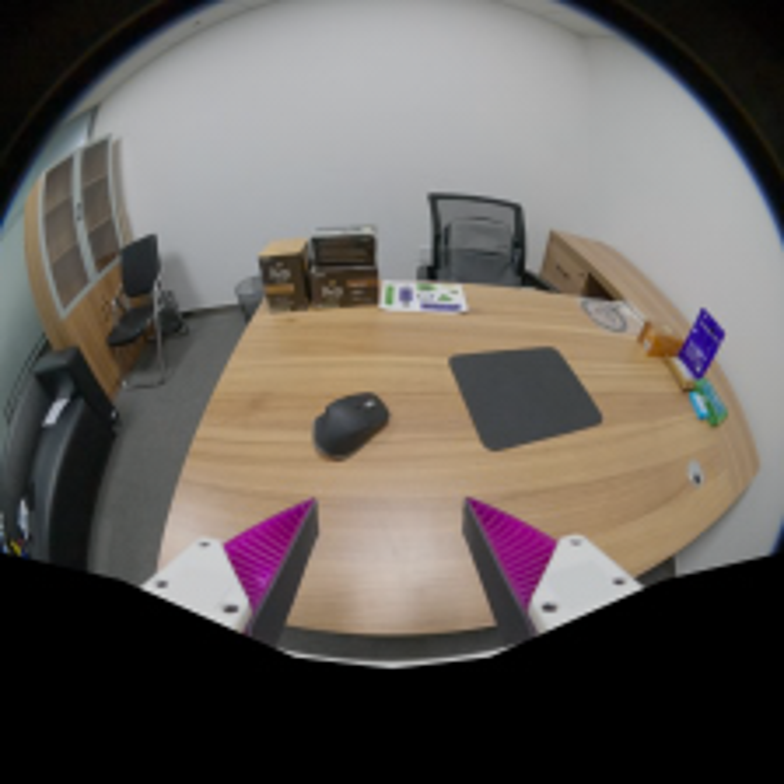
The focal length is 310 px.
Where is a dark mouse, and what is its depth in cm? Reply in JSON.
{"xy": [348, 421], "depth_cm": 40.3}
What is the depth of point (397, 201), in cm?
152.5
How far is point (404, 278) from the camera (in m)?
1.892
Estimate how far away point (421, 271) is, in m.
1.100
